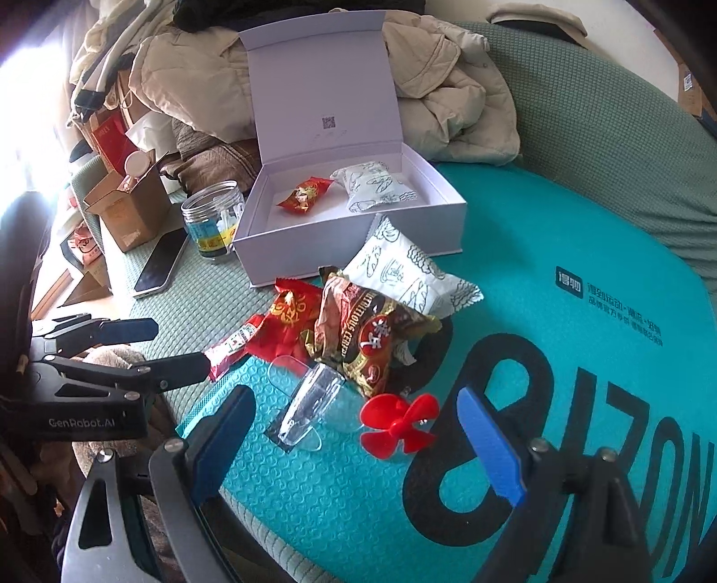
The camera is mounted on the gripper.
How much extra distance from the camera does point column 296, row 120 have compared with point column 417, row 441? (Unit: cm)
~18.5 centimetres
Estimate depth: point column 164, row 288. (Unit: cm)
~29.2 centimetres
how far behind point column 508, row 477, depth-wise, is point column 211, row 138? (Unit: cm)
~32.1 centimetres
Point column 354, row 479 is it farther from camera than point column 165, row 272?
no
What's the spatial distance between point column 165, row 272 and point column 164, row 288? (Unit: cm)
~2.9 centimetres
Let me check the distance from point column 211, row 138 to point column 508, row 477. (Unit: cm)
~57.8 centimetres
